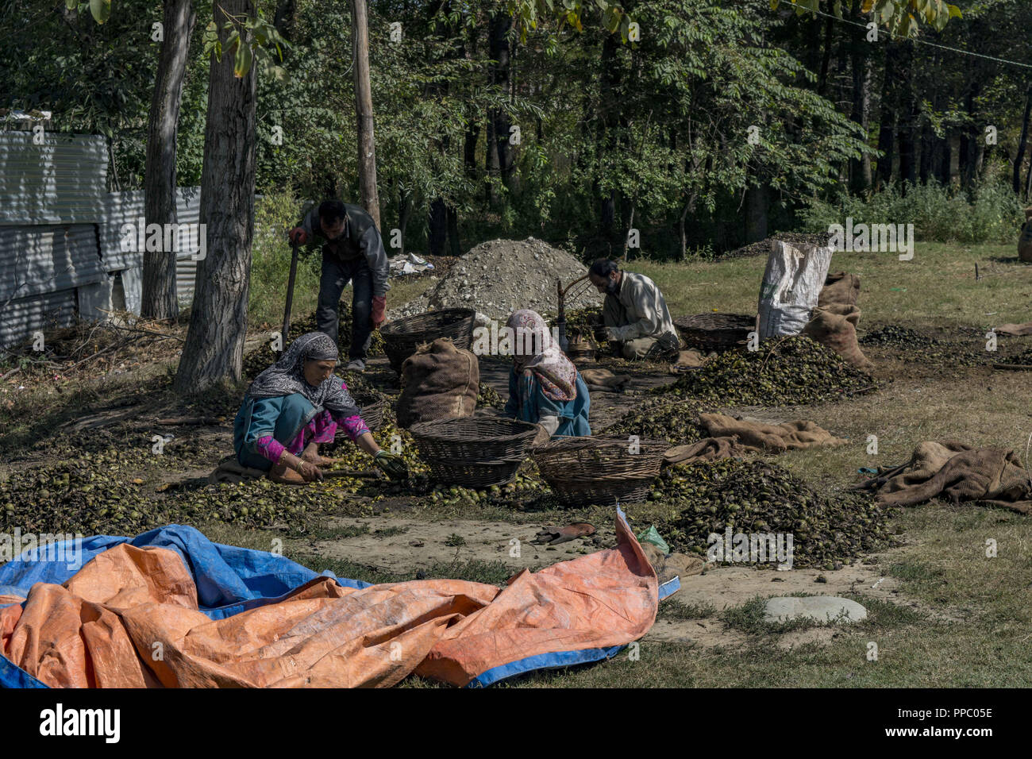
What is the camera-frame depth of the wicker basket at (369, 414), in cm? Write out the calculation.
Opposite edges: (372, 392), (372, 431)
Real size across the line of sight ≈ 31.8 cm
Size in pixels = 431 - 392 = 39 px
Focal length ≈ 1060 px
Depth = focal length × real size / size in pixels = 1060 × 31.8 / 39 = 864.3 cm
